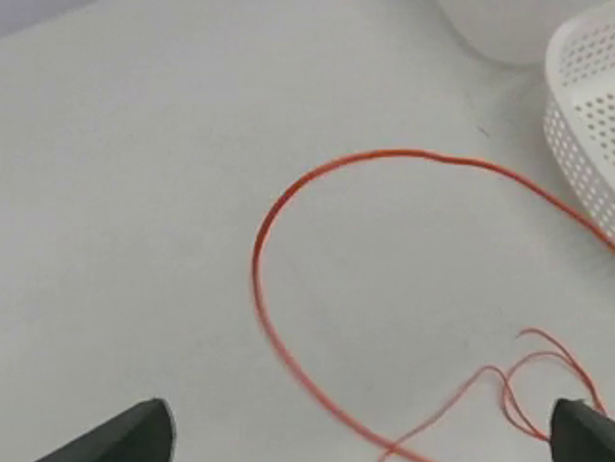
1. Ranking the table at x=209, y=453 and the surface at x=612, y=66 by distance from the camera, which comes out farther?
The surface at x=612, y=66.
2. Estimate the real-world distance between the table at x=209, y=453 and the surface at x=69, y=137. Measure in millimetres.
297 mm.
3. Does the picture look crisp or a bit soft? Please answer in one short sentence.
The picture looks a bit soft and blurry.
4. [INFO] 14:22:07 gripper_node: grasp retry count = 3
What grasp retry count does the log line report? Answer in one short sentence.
The log line reports a grasp retry count of 3.
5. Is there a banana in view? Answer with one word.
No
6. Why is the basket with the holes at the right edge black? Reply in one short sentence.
The basket with the holes is actually white, not black.
